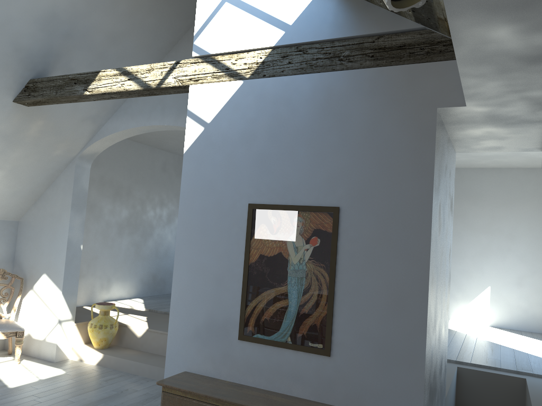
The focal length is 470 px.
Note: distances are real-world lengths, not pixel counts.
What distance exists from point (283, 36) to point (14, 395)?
449 cm

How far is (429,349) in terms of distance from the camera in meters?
3.16

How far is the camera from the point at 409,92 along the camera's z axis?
3209 mm

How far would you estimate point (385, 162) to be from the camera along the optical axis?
3.23 metres

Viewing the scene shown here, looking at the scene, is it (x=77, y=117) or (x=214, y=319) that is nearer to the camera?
(x=214, y=319)

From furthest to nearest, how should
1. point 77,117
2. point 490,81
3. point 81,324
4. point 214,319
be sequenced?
point 81,324
point 77,117
point 214,319
point 490,81

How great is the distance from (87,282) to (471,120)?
6.69 m

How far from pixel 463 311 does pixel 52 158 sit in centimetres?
746

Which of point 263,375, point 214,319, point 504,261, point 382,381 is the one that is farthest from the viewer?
point 504,261

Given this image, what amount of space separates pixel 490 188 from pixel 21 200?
790 cm

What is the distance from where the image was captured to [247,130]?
3.74 metres

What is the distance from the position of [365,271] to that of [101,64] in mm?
3950

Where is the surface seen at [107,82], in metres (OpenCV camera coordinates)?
(-1.57, -1.16, 4.49)

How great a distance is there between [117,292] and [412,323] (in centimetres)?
666

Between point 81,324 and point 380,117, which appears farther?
point 81,324

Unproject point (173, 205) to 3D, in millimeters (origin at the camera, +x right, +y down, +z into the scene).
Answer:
(-2052, 61, 9915)

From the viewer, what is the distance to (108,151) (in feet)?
27.0

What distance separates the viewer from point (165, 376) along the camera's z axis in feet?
12.6

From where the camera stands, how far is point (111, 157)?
829 cm

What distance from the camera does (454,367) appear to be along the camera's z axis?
18.1 ft

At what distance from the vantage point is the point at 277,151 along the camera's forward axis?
3.60 metres

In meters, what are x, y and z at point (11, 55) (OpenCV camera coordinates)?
(-2.57, -1.46, 4.66)

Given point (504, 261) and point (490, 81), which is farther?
point (504, 261)
